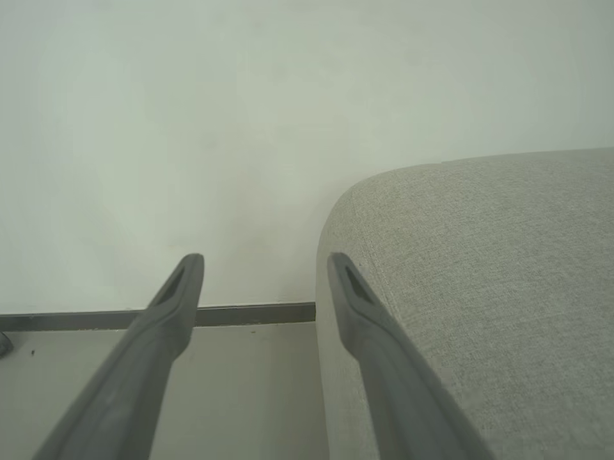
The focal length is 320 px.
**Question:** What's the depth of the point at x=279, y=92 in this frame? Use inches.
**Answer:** Approximately 15.7 inches.

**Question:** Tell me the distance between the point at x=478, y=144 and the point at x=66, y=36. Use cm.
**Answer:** I'd say 53.5 centimeters.

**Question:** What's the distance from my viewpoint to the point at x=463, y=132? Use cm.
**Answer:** Approximately 42.7 centimeters.

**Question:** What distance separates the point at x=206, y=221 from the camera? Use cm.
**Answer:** Its depth is about 49.2 centimeters.

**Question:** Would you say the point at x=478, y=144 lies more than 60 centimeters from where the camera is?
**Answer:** no

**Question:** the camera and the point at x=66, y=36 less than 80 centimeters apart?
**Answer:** yes

